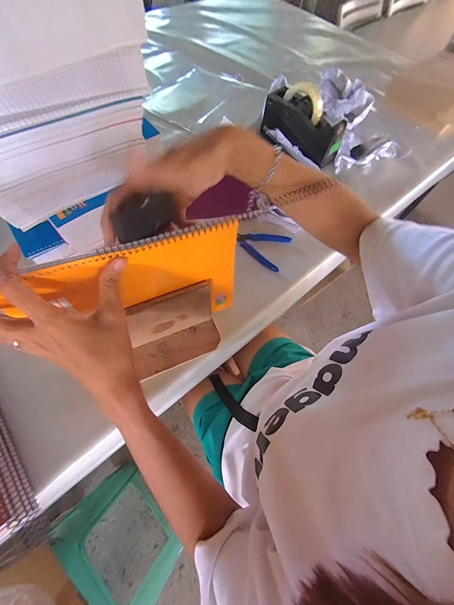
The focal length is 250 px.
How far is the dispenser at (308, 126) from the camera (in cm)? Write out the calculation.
Opposite edges: (265, 100), (341, 140)
Actual size ~ 21.1 cm
Apparent size = sqrt((341 - 265)**2 + (140 - 100)**2) = 86 px
Distance = focal length * actual size / apparent size = 250 * 21.1 / 86 = 61.3 cm
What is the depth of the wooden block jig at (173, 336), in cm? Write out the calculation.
Opposite edges: (131, 344), (212, 316)
Actual size ~ 12.2 cm
Apparent size = sqrt((212 - 131)**2 + (344 - 316)**2) = 86 px
Distance = focal length * actual size / apparent size = 250 * 12.2 / 86 = 35.5 cm
